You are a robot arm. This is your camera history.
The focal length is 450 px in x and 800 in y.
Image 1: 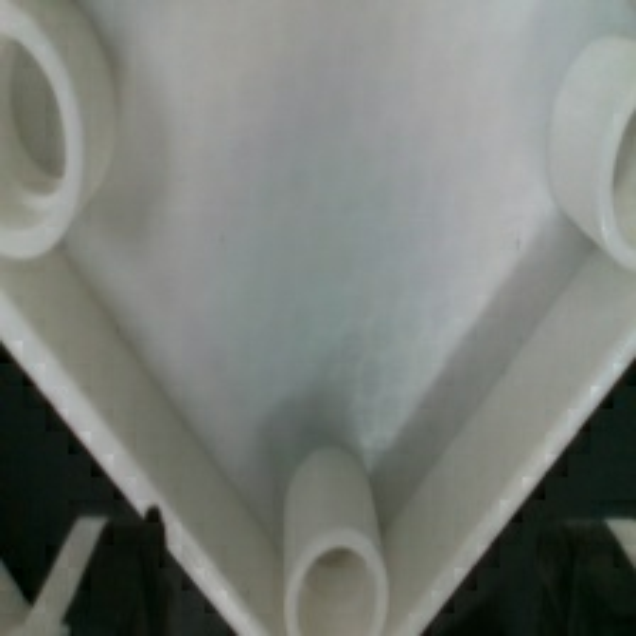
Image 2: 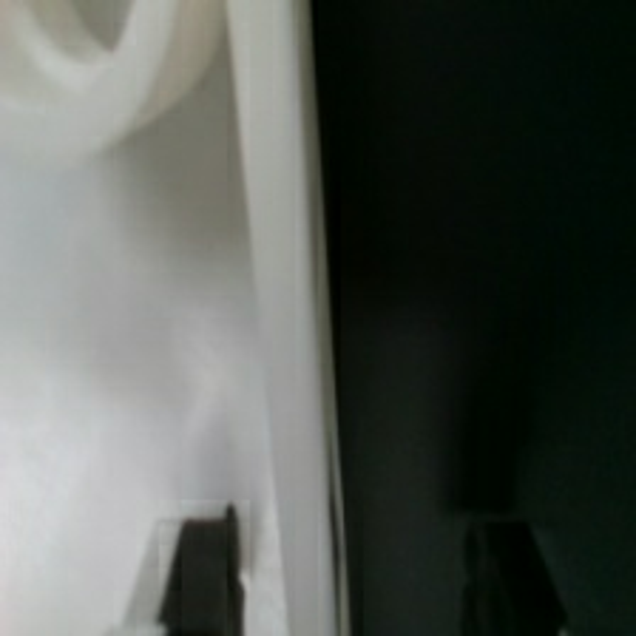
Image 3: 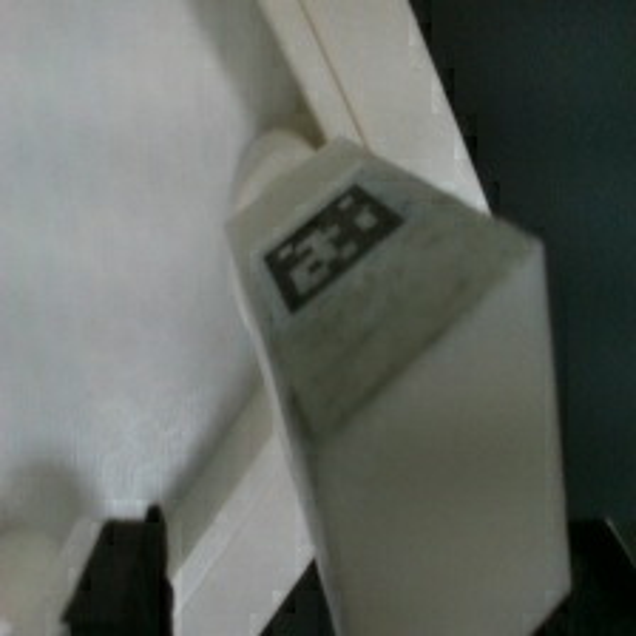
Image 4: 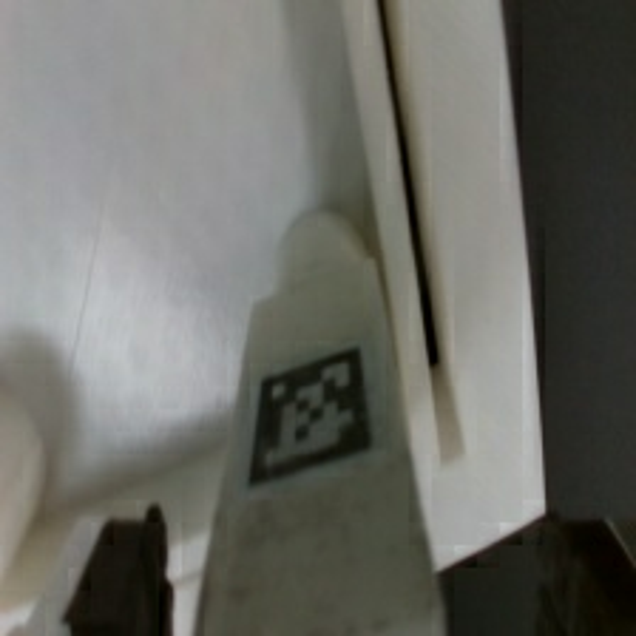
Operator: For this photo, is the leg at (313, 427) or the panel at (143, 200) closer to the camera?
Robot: the leg
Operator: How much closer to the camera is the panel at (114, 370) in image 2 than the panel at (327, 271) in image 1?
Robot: 0.059 metres
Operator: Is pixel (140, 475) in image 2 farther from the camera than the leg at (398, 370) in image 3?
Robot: yep
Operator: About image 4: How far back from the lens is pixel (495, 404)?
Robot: about 0.117 metres
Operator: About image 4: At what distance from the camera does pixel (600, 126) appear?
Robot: about 0.130 metres
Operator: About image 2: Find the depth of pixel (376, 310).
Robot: about 0.076 metres
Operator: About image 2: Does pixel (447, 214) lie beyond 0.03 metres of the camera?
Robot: yep
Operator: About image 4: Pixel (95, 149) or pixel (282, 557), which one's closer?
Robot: pixel (282, 557)
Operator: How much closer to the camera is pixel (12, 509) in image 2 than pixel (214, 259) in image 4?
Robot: 0.048 metres
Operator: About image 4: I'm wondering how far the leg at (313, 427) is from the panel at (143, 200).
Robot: about 0.079 metres
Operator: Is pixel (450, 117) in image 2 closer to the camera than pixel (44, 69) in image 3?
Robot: yep
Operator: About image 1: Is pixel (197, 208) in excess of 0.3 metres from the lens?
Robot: nope
